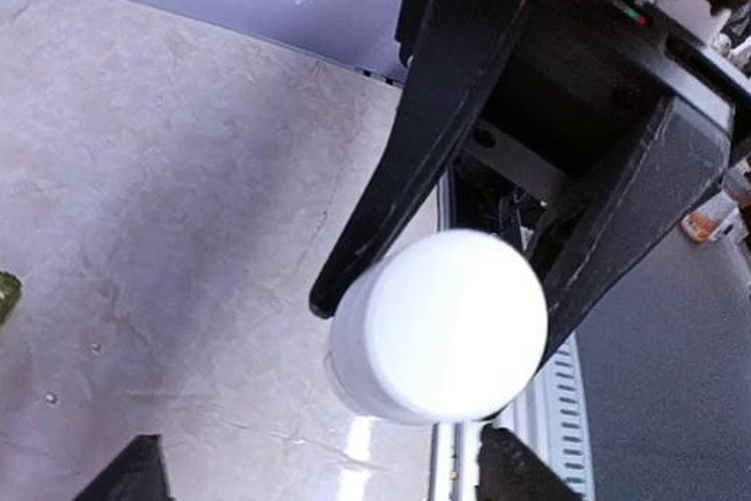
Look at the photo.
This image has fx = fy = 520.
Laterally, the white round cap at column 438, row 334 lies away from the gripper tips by 1.5 centimetres to the right.
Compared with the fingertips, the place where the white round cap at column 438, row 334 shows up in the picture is higher.
